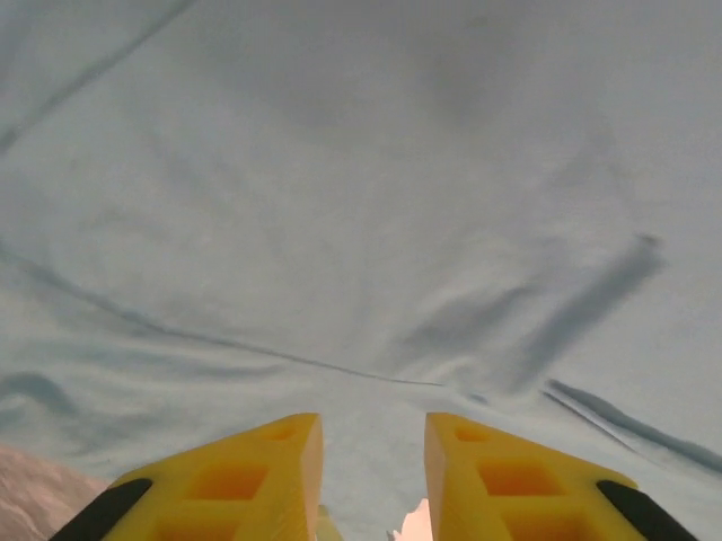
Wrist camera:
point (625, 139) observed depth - 6.4 in
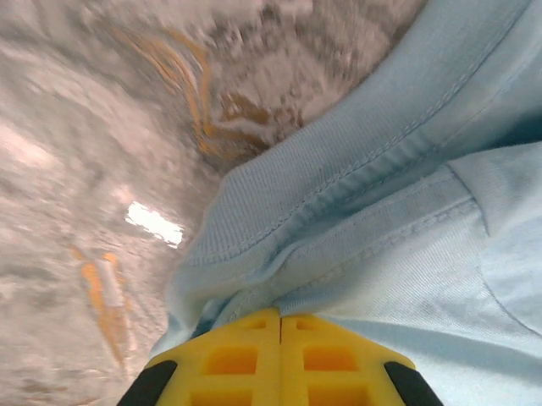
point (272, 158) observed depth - 3.5 in
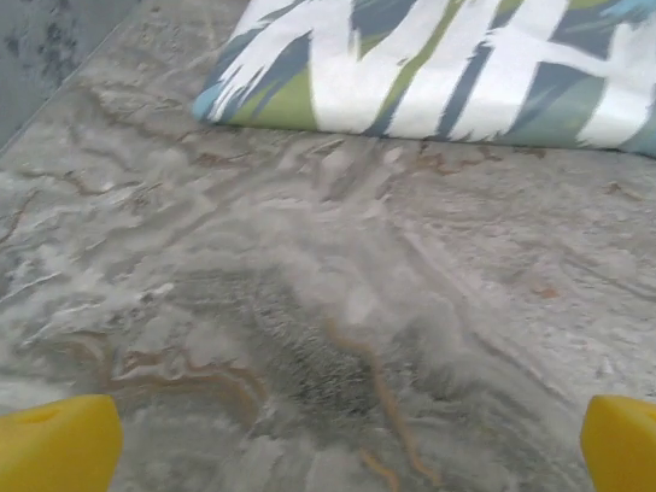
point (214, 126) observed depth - 8.9 in
